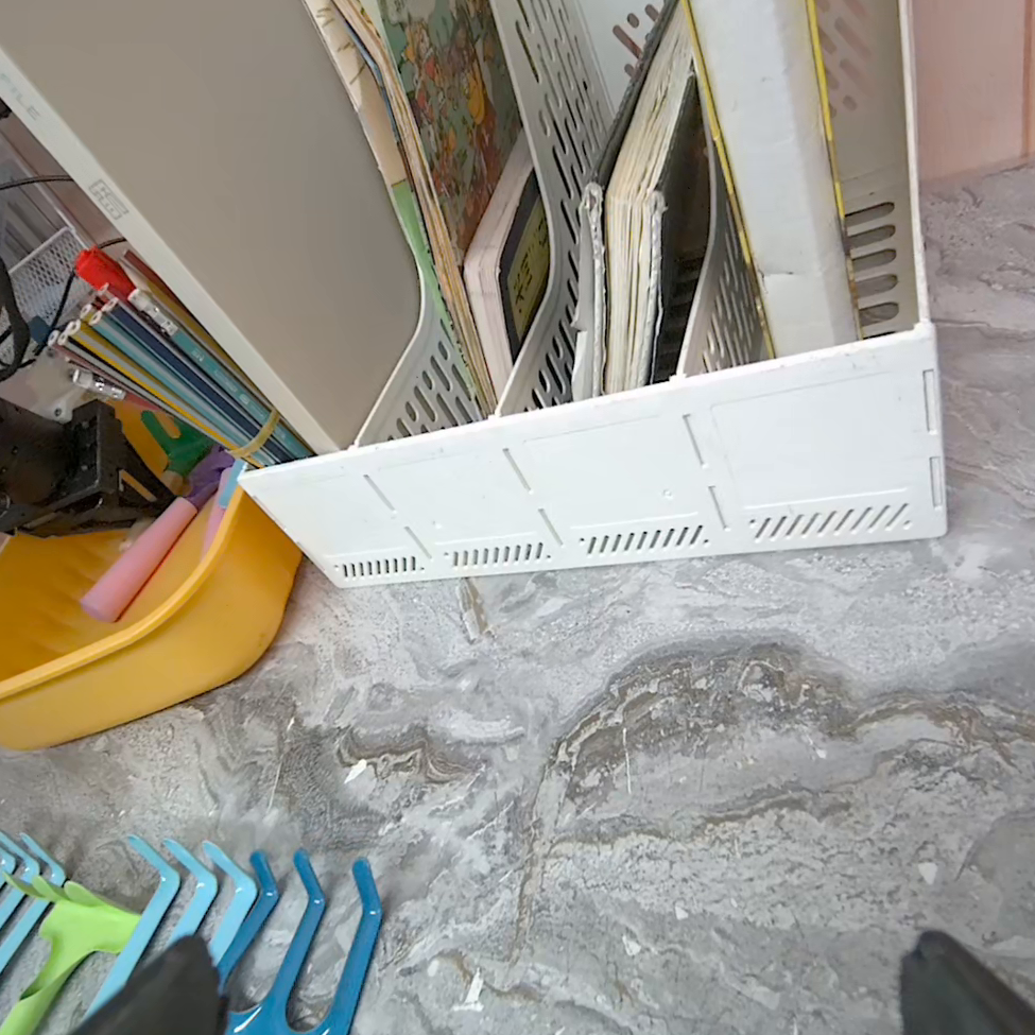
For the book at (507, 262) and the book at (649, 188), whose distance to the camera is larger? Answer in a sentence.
Ranking the book at (507, 262) and the book at (649, 188) by depth, the farther comes out as the book at (507, 262).
